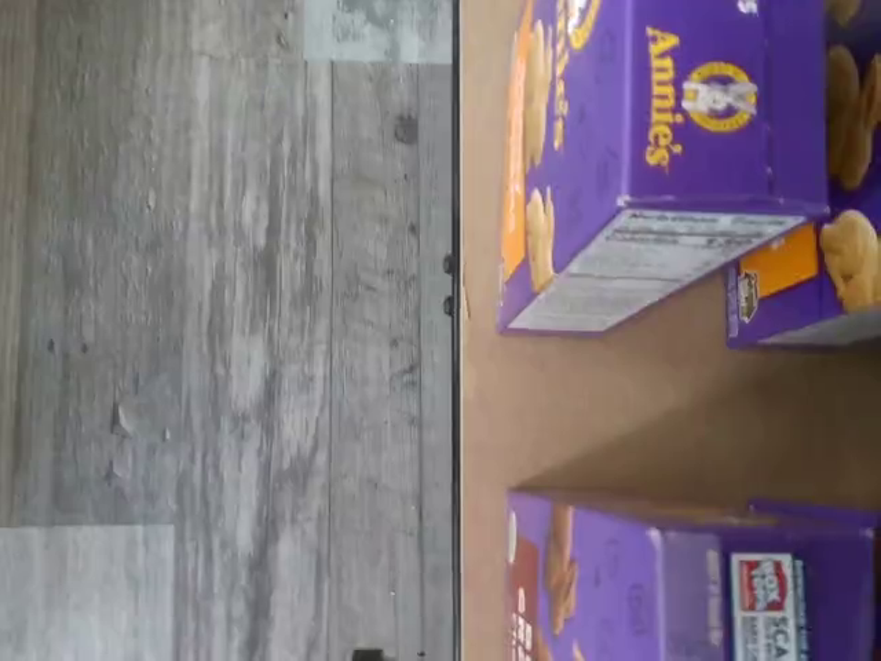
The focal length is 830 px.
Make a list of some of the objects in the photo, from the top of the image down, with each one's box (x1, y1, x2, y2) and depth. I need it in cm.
purple cracker box: [498, 0, 827, 333], 18.0 cm
purple cracker box: [725, 0, 881, 347], 30.0 cm
purple cracker box: [507, 492, 874, 661], 21.6 cm

